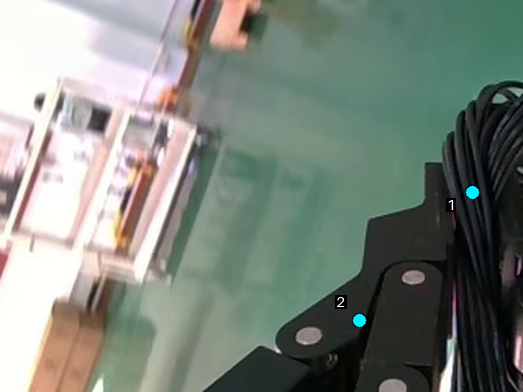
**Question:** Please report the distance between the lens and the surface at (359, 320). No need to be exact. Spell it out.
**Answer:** one hundred fourteen millimetres

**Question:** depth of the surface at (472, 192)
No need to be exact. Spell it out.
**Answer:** one hundred forty-five millimetres

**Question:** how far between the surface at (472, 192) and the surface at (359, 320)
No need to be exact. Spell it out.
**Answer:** forty-seven millimetres

